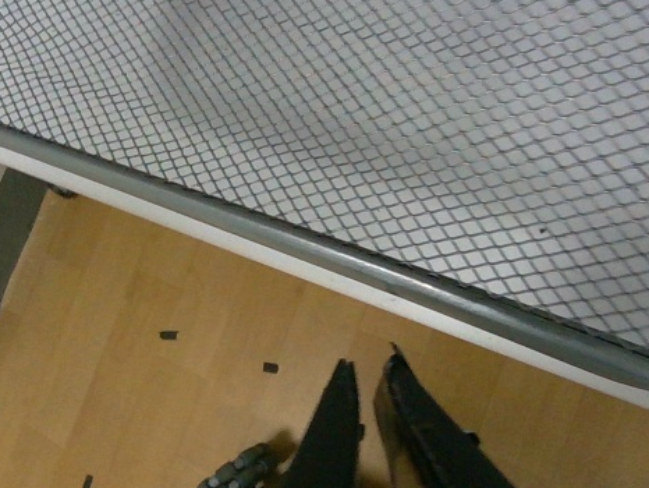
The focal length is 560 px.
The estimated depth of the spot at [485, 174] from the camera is 199 millimeters.
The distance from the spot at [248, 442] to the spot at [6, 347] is 608 millimeters.
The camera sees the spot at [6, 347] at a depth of 1173 millimeters.
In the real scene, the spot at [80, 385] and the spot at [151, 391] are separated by 172 millimeters, point to point.
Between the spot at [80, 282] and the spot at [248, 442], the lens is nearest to the spot at [248, 442].
